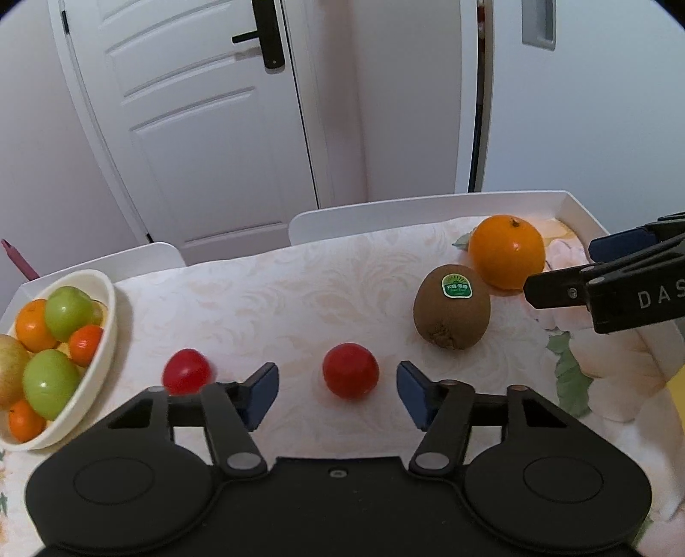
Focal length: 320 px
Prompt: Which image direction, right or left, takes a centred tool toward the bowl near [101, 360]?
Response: left

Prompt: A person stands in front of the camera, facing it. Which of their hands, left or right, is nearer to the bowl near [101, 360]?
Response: right

